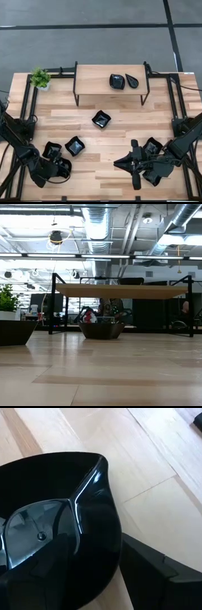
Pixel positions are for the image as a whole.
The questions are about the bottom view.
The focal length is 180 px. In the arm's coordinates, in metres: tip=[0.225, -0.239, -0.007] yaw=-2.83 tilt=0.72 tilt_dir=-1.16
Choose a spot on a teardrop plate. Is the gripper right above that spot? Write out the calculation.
Teardrop plate: pixel (36, 537)
Going straight down, the gripper lands at: (93, 542)
Gap right in the picture ≈ -0.032 m
Gap up in the picture ≈ 0.002 m
Picture right, in the arm's axes = (cos(yaw), sin(yaw)) = (cos(-2.83), sin(-2.83)) = (-0.952, -0.307)
Picture up, in the arm's axes = (-sin(yaw), cos(yaw)) = (0.307, -0.952)
Move = gap right × picture right + gap up × picture up = -0.032 × (-0.952, -0.307) + 0.002 × (0.307, -0.952) = (0.031, 0.008) m
Goal = tip + move = (0.225, -0.239) + (0.031, 0.008) = (0.256, -0.231) m
Length of the move = √(0.031² + 0.008²) = 0.032 m
Lined up (within 0.02 m)? 0.032 ≥ 0.02, so no
